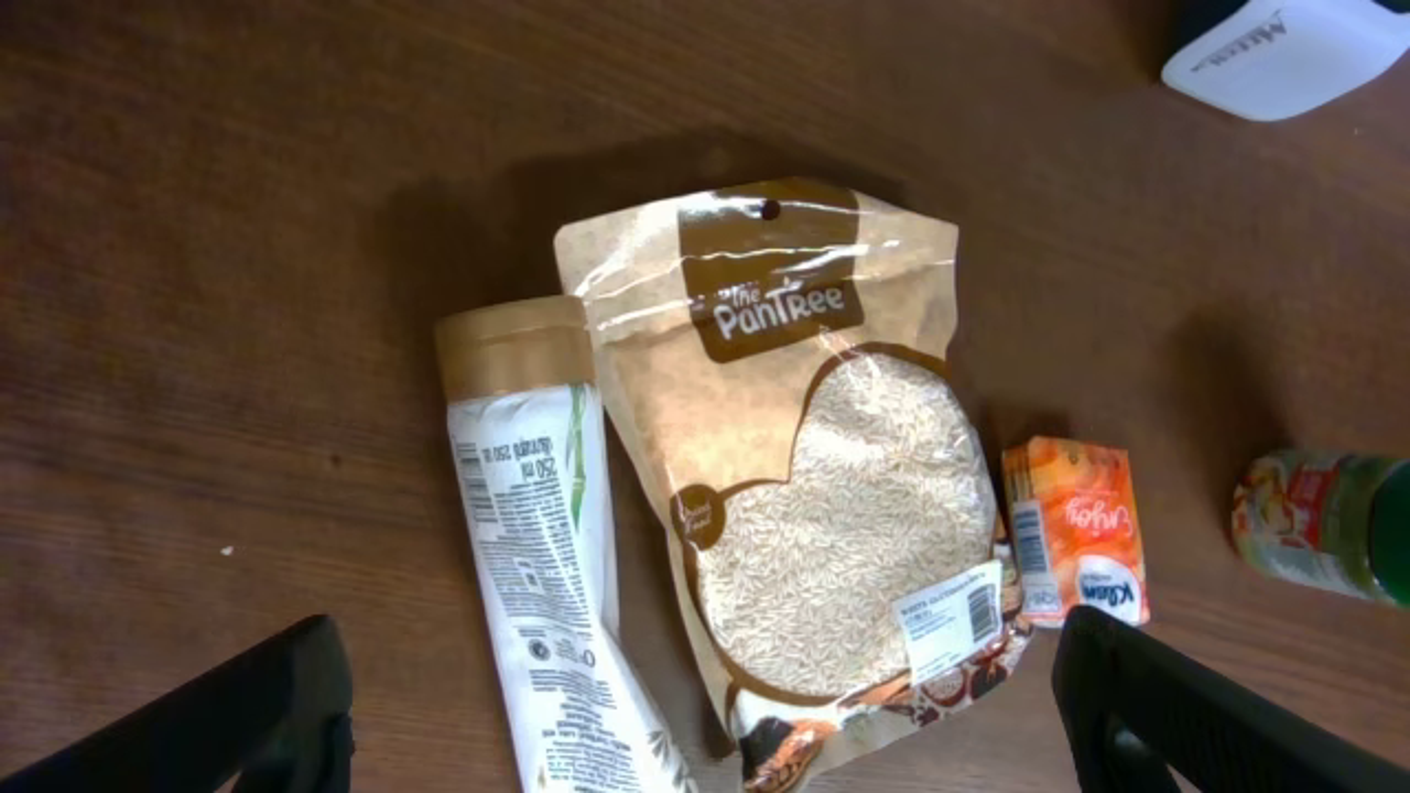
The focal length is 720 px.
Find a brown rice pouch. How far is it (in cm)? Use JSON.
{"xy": [816, 507], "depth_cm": 27.5}
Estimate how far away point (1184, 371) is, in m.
0.360
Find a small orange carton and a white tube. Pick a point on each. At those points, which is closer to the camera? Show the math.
Small orange carton: at (1076, 529), depth ~ 29.3 cm
White tube: at (540, 595), depth ~ 21.9 cm
Comparison: 21.9 < 29.3
Answer: white tube
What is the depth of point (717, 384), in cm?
26.6
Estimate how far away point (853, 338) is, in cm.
28.1
